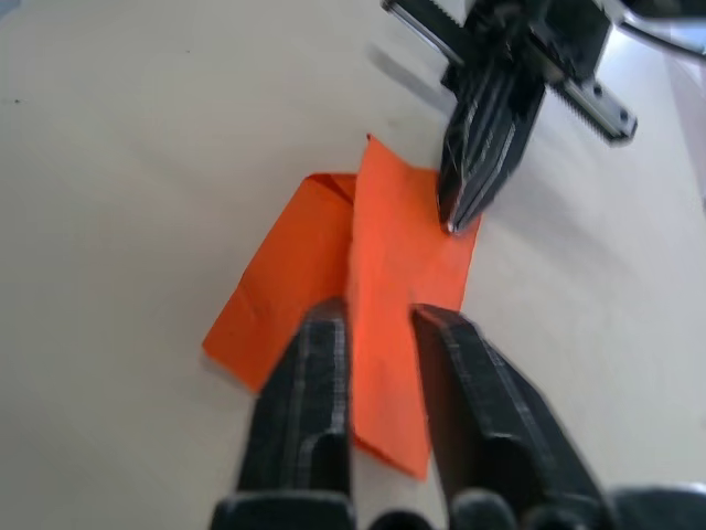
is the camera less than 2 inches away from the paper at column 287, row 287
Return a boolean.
False
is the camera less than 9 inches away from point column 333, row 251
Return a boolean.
True
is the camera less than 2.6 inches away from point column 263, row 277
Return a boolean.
False
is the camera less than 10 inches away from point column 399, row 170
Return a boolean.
True
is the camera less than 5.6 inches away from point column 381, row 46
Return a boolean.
False
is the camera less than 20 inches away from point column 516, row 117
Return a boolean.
True
